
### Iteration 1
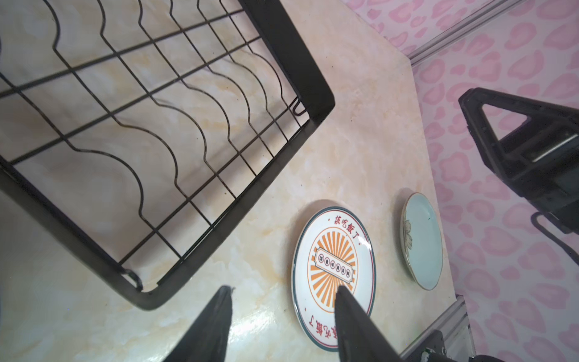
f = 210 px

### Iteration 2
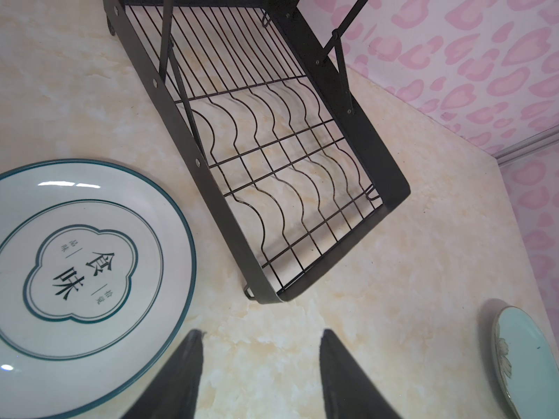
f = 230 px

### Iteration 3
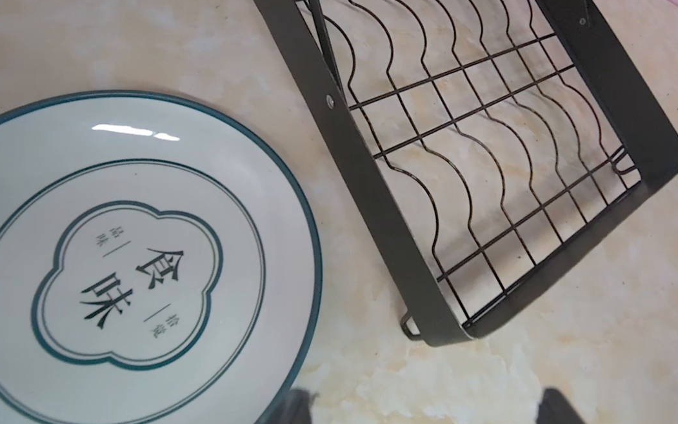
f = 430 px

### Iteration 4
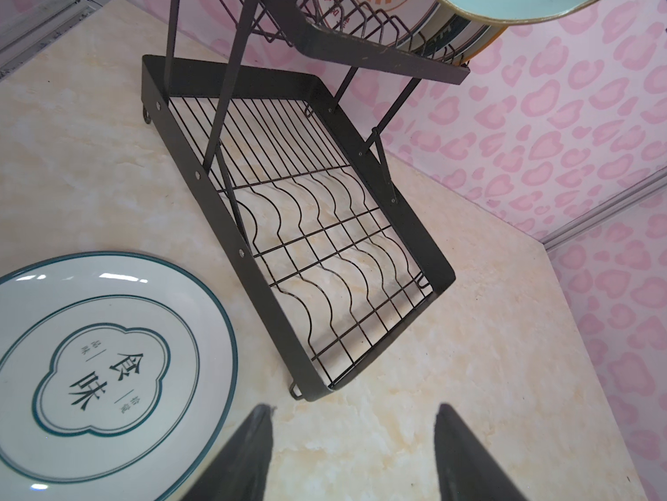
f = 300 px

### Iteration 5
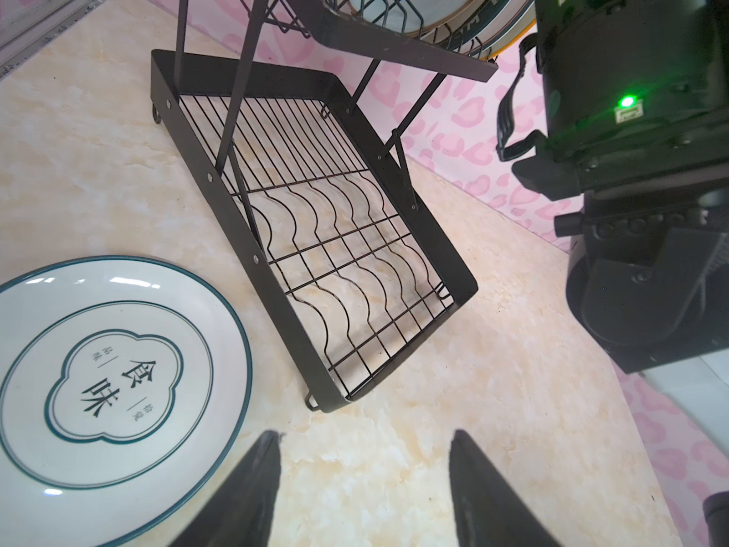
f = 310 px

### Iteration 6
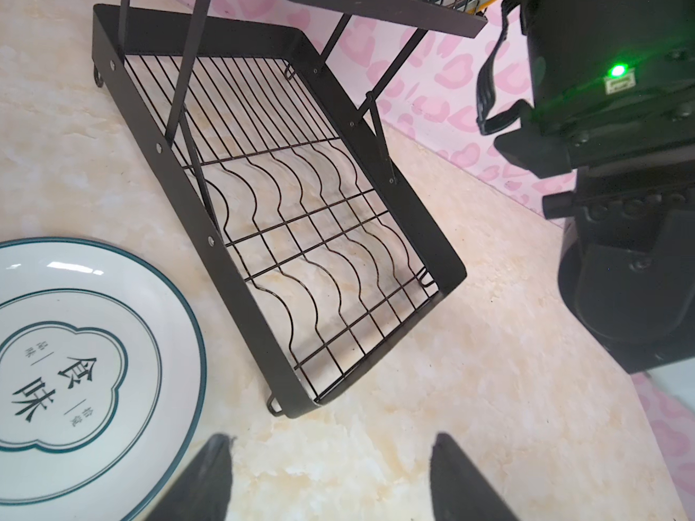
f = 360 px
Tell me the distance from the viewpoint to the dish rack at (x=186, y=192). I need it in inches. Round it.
12 in
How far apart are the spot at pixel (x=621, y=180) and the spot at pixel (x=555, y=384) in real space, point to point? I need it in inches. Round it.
21 in
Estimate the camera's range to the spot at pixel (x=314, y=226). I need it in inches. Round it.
17 in
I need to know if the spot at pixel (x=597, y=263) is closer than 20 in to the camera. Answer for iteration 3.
yes
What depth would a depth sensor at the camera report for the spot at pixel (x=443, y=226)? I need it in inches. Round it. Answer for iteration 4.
25 in
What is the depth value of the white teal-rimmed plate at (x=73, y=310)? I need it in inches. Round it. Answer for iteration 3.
10 in
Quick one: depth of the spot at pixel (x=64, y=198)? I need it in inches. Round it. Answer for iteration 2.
8 in
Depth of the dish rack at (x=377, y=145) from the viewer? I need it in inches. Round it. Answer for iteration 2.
15 in
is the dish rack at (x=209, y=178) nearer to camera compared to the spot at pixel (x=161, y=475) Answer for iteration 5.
no
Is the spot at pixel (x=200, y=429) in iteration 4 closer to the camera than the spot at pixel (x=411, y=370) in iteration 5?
yes
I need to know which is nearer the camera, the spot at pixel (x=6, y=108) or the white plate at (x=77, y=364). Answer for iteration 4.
the white plate at (x=77, y=364)
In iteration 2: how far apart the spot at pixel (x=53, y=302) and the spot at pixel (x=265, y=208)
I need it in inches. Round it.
9 in
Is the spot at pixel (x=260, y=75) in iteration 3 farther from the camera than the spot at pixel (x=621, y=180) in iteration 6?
yes
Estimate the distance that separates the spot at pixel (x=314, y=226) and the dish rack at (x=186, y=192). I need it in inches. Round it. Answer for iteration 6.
6 in
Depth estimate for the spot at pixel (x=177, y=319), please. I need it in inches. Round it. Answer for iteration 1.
7 in
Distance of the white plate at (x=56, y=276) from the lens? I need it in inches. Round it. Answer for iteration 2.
7 in
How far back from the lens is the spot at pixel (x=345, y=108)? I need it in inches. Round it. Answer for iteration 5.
20 in
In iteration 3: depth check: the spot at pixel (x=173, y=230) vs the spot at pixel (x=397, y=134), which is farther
the spot at pixel (x=397, y=134)
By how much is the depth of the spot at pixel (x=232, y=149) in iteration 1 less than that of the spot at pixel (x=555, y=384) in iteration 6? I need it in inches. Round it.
13 in
